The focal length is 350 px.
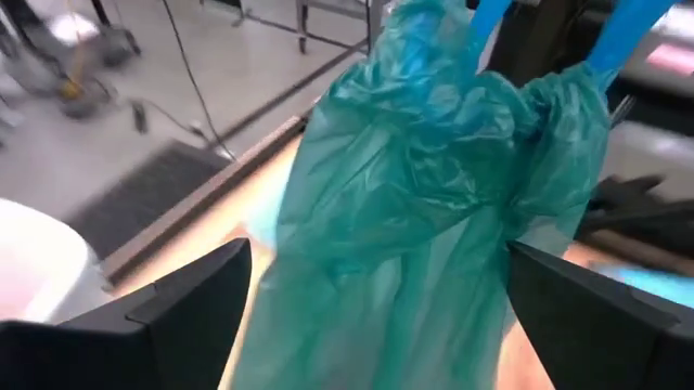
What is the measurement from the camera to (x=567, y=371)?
0.261 ft

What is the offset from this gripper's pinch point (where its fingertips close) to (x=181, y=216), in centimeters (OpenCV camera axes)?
(-26.4, 0.8, 41.9)

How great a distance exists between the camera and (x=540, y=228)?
10.7cm

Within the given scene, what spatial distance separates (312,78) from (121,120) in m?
1.210

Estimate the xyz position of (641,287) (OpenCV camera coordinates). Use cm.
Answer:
(38.5, 11.8, 45.7)

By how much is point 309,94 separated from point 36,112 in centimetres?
158.3

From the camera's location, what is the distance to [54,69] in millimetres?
2155

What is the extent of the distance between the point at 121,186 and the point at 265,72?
1.828 m

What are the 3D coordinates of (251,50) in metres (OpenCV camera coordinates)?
(-0.763, -1.145, 2.702)

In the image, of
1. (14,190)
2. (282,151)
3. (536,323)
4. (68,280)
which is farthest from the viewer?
(14,190)

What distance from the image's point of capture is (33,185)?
1.605 meters

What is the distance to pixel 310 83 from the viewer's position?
2.382 metres

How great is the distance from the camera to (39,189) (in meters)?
1.597

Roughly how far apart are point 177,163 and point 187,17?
2.810 meters

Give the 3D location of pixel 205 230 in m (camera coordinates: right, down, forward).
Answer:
(-0.219, 0.049, 0.533)

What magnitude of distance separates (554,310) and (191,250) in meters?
0.507

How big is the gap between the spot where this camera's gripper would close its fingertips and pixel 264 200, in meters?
0.493

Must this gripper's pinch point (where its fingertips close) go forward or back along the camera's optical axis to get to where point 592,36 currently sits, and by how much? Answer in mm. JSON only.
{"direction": "forward", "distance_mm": 280}

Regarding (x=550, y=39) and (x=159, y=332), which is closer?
(x=159, y=332)

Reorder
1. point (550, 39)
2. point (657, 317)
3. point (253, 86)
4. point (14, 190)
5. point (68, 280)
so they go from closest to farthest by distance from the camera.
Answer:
point (657, 317) < point (68, 280) < point (550, 39) < point (14, 190) < point (253, 86)

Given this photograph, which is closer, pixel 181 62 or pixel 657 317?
pixel 657 317

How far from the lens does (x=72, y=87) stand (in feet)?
6.948

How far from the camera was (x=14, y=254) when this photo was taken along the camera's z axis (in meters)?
0.198

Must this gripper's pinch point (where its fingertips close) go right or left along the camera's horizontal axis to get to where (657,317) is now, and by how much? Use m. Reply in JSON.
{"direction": "right", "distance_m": 0.044}

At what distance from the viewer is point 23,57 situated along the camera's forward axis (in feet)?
7.400

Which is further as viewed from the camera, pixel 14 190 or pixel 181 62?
pixel 181 62

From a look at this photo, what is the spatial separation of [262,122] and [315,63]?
0.830 m
